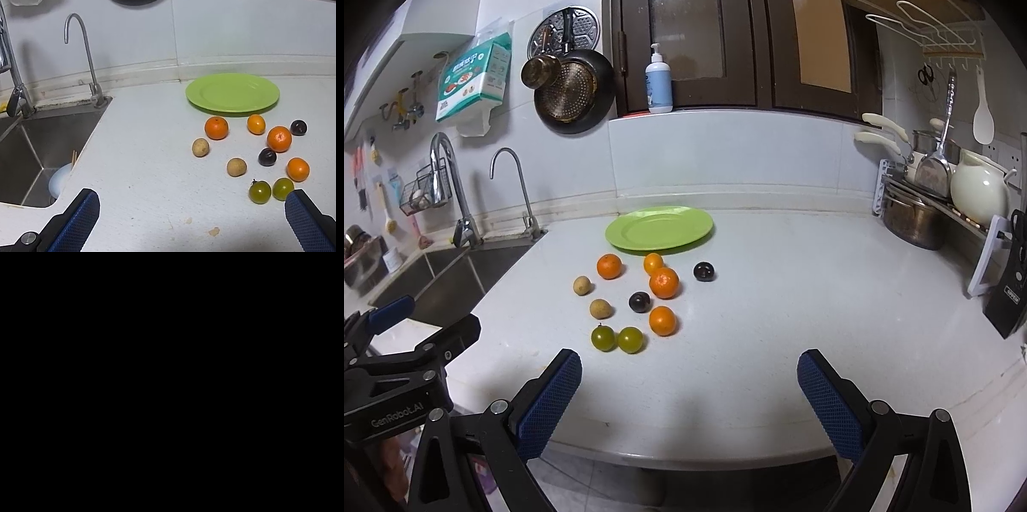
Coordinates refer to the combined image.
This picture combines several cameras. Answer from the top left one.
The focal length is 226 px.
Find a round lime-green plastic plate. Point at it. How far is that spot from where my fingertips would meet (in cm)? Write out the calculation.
Where the fingertips would meet: at (191, 184), depth ≈ 13.1 cm
Round lime-green plastic plate: at (232, 93), depth ≈ 52.8 cm
Forward = object depth − fingertip depth = 52.8 − 13.1 = 39.7 cm
Right of the fingertips ≈ 9.7 cm
Down from the fingertips ≈ -11.2 cm
Straight-line distance = √(forward² + right² + down²) = √(39.7² + 9.7² + (-11.2)²) = 42.4 cm
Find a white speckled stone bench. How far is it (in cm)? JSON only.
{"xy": [140, 171], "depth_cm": 32.6}
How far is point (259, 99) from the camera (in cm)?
48.5
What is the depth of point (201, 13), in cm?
54.9
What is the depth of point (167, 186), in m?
0.300
